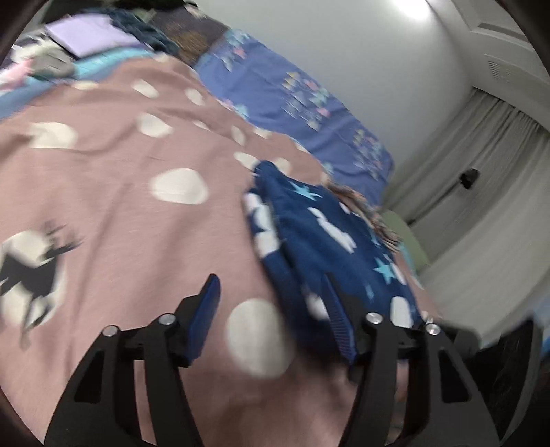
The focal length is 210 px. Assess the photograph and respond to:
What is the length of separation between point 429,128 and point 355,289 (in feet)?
6.367

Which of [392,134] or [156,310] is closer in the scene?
[156,310]

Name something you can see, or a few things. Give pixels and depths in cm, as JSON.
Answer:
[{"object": "pink blanket", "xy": [120, 193], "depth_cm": 17.1}, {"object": "blue patterned sheet", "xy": [292, 93], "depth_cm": 99.1}, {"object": "dark blue fleece garment", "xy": [330, 237], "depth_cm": 23.9}]

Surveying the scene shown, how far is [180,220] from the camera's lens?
19.9cm

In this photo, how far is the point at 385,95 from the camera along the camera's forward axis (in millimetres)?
1163

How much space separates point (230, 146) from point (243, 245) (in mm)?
260

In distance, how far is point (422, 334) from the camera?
0.064 m

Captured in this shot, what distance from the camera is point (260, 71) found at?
892 mm

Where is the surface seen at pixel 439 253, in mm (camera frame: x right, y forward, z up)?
(1177, 1140, -214)

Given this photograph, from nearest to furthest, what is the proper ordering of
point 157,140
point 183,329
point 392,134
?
point 183,329 < point 157,140 < point 392,134

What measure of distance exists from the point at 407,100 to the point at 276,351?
180.3cm

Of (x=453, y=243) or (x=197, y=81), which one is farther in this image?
(x=453, y=243)

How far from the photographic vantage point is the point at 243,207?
28.5 cm

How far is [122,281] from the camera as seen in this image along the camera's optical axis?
0.124 meters

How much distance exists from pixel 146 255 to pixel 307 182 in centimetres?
68.8

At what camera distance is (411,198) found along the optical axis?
1.499m

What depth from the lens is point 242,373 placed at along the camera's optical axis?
130mm

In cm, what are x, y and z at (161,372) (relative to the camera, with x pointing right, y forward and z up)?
(-3.5, 4.7, -4.7)
